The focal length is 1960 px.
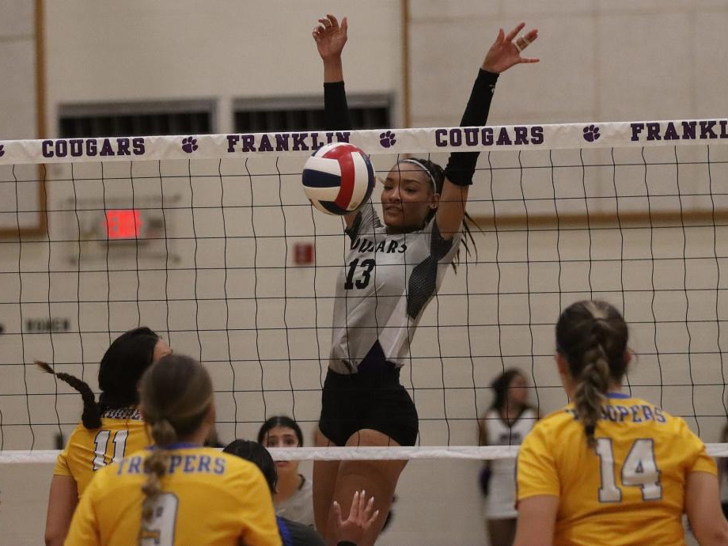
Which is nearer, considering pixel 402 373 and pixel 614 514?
pixel 614 514

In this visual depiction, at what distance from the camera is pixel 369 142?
28.8 ft

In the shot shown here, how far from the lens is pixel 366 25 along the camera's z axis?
15.7 meters

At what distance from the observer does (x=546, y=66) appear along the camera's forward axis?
15.3 metres

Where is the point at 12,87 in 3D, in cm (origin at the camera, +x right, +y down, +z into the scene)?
(-288, -152, 1600)

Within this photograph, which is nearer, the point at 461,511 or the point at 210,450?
the point at 210,450

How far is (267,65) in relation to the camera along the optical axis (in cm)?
1584

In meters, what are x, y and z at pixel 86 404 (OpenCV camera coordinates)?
(-0.98, 0.46, 6.89)

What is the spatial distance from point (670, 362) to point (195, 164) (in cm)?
403

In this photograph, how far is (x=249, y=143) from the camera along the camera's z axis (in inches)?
351

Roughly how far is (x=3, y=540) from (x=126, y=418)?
9031mm

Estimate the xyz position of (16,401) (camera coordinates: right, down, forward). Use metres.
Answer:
(-2.80, 1.03, 15.73)

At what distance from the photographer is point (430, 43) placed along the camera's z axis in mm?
15446

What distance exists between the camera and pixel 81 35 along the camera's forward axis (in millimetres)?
16076

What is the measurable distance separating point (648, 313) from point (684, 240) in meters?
0.63

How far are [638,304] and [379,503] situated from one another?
22.4ft

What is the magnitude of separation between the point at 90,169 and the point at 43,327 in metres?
1.33

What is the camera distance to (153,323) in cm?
1543

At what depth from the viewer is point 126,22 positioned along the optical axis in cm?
1601

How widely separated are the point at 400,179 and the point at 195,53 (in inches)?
295

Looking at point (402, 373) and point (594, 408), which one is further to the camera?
point (402, 373)
